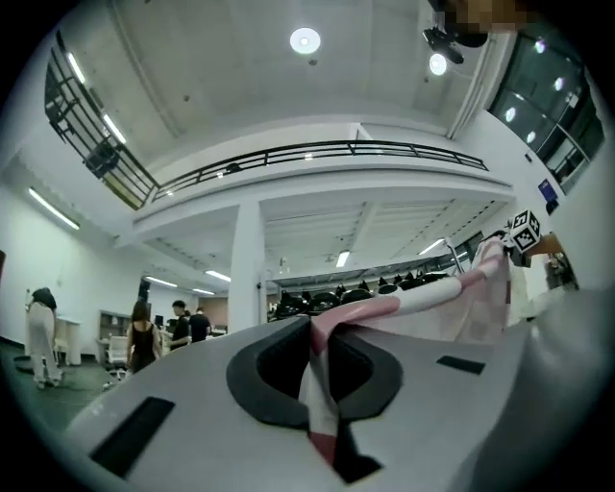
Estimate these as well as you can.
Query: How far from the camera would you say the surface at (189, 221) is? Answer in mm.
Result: Looks like 1527 mm.
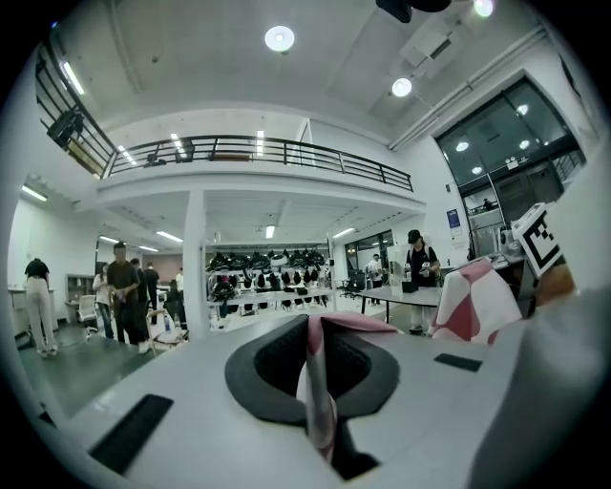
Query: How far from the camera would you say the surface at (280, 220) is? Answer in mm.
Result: Looks like 3642 mm.
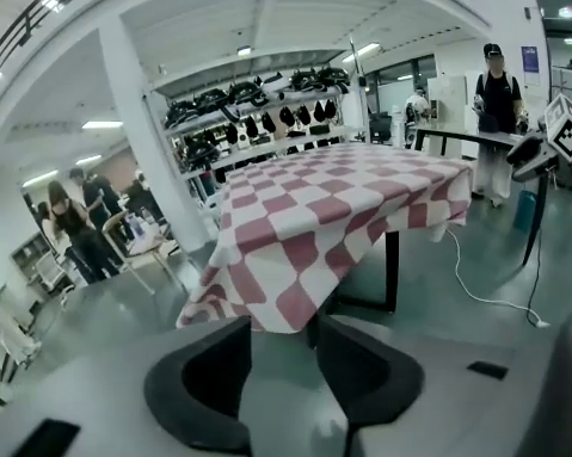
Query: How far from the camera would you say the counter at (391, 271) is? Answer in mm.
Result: Looks like 685 mm.
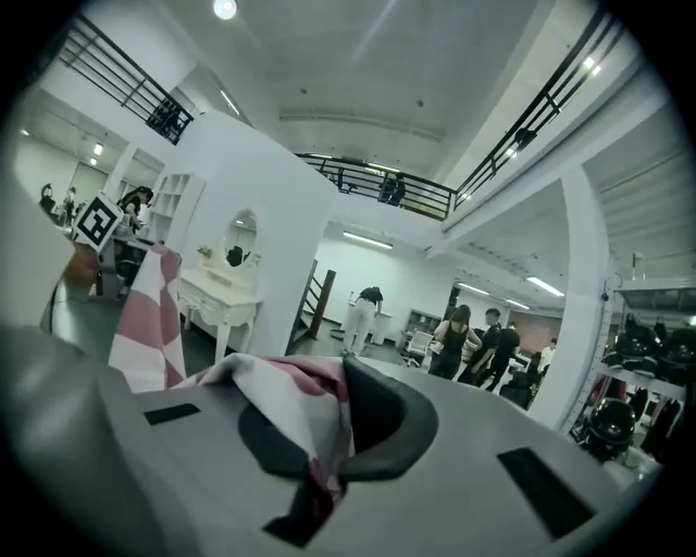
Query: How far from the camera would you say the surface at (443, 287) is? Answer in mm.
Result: Looks like 3941 mm.
